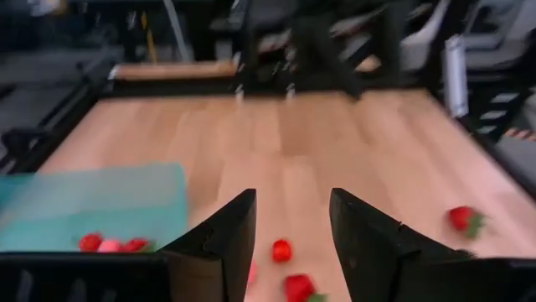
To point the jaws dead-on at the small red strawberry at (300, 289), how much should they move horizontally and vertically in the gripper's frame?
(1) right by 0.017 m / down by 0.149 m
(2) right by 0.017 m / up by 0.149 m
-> 1
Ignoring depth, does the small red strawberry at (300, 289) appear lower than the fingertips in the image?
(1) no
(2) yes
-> 2
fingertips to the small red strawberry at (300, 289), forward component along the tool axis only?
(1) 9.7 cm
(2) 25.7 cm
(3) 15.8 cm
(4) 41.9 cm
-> 1
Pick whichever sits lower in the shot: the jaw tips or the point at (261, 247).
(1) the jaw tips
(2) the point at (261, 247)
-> 2
